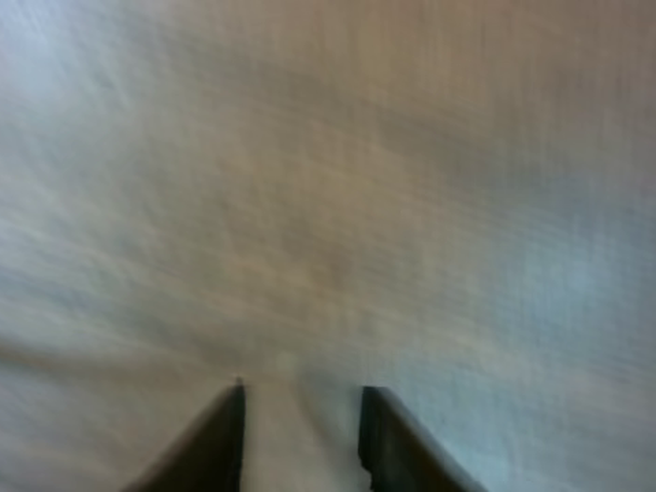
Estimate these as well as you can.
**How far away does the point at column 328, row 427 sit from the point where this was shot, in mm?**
Around 127 millimeters

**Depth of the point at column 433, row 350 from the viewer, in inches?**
Around 4.8 inches

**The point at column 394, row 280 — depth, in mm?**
Around 114 millimeters

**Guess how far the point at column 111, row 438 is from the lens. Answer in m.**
Around 0.123 meters

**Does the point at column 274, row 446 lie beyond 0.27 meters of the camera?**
Nope

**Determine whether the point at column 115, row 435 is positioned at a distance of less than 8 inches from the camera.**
Yep

